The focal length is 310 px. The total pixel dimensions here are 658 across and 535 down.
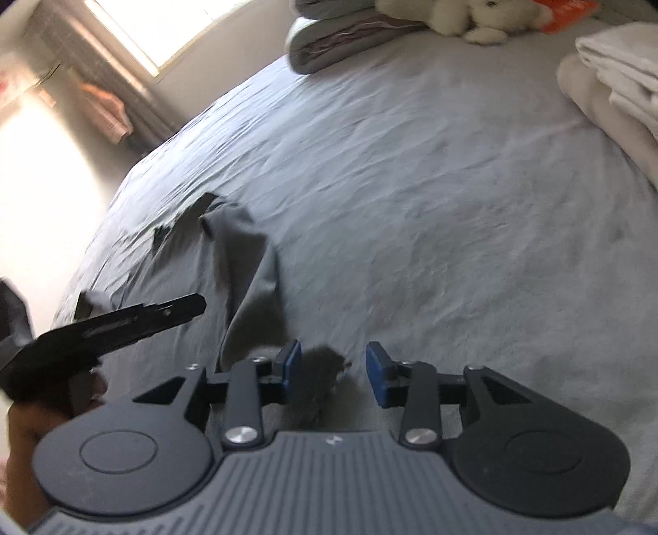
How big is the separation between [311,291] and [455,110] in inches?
9.09

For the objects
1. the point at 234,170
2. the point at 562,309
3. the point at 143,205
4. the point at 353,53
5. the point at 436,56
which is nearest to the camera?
the point at 562,309

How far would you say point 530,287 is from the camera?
138mm

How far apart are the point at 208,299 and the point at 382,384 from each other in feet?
0.759

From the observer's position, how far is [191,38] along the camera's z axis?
179.6 centimetres

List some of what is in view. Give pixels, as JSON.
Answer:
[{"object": "window", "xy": [164, 28]}]

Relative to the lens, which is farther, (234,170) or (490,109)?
(234,170)

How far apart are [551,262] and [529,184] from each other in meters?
0.066

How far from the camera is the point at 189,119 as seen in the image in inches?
88.56

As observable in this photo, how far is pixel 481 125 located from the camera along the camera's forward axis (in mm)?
229

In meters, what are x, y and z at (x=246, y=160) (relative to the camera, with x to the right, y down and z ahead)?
(-0.139, -0.187, 0.466)

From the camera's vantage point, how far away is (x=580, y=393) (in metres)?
0.095

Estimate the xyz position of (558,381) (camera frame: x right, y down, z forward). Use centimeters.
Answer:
(10.4, 4.9, 10.5)

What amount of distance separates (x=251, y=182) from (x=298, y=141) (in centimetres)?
8.7

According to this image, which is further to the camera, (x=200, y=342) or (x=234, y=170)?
(x=234, y=170)

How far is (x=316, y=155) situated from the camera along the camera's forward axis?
0.348 meters

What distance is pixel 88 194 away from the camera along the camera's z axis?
174.2cm

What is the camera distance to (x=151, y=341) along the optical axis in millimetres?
300
